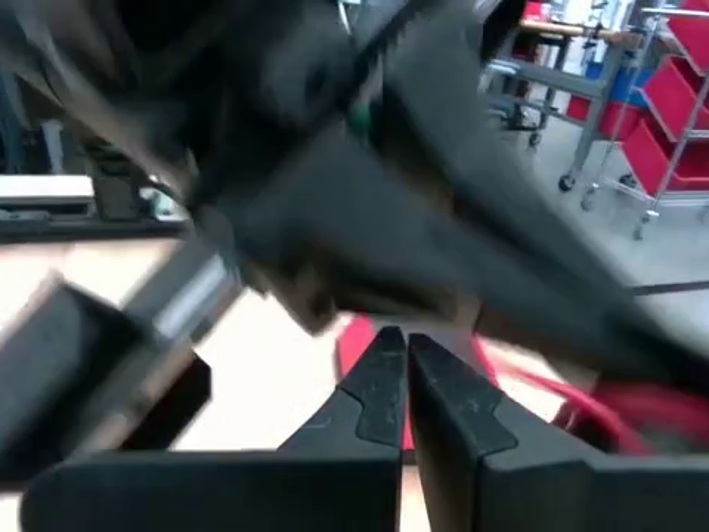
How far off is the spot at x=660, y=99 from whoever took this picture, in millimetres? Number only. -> 2523
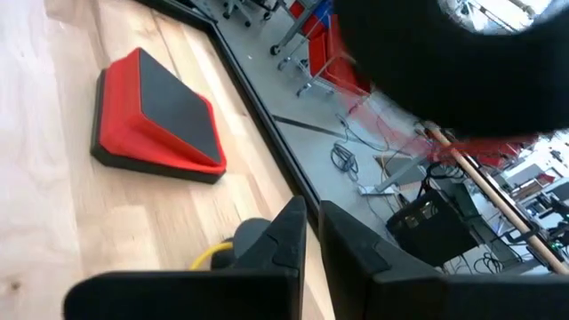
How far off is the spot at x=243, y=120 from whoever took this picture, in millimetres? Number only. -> 399
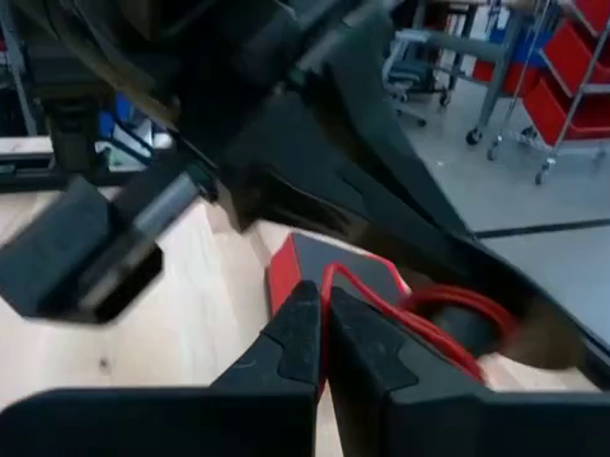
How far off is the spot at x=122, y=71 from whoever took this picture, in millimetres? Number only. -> 124
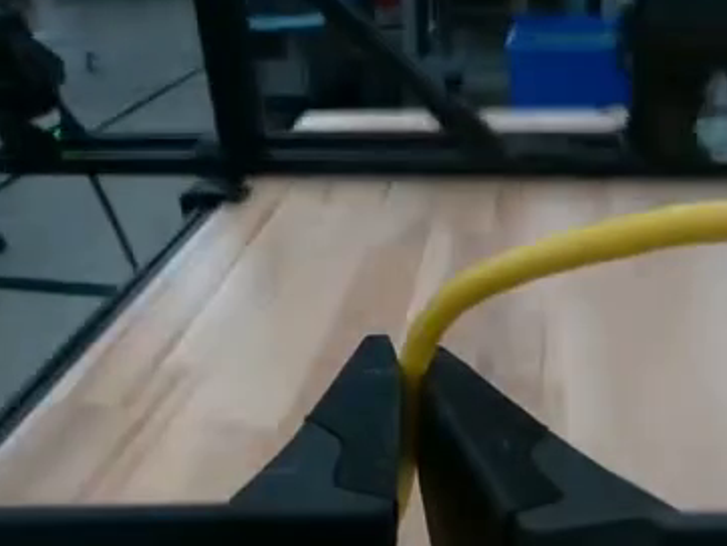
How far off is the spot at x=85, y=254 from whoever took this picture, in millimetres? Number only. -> 2203
